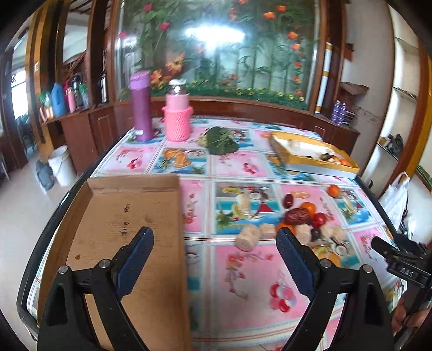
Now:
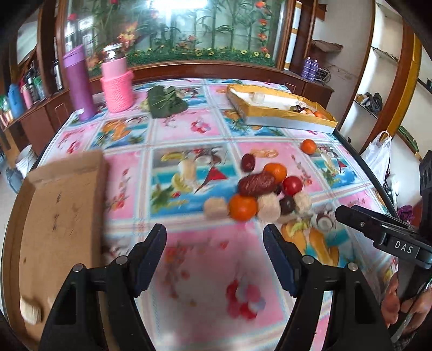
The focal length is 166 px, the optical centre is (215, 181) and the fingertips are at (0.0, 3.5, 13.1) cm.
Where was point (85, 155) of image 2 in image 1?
[159, 176]
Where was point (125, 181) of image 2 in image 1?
[192, 203]
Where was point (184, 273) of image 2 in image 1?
[241, 275]
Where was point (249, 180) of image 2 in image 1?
[292, 212]
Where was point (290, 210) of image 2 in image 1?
[317, 237]
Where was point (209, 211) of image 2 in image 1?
[261, 233]
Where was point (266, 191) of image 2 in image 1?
[303, 222]
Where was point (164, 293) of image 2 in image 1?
[225, 288]
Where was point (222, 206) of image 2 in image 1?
[270, 231]
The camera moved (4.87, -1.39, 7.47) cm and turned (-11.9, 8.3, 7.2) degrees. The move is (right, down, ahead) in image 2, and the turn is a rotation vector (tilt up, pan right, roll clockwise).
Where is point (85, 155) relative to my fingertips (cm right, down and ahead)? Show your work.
Same point in image 1: (159, 176)
Lens distortion: too large to triangulate
Estimated depth ~ 19.7 cm
Right of the camera ~ -20.1 cm
Down from the camera ~ -4.1 cm
From the fingertips = (right, down, depth) - fingertips = (-20.1, -4.1, 19.7) - (0.0, 3.5, 13.1) = (-20.1, -7.6, 6.6) cm
Would the fingertips close on that exact spot? no
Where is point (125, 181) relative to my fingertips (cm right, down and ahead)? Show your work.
Same point in image 1: (192, 203)
Lens distortion: too large to triangulate
Estimated depth ~ 21.7 cm
Right of the camera ~ -13.1 cm
Down from the camera ~ -0.1 cm
From the fingertips = (right, down, depth) - fingertips = (-13.1, -0.1, 21.7) - (0.0, 3.5, 13.1) = (-13.1, -3.6, 8.6) cm
Would the fingertips close on that exact spot? no
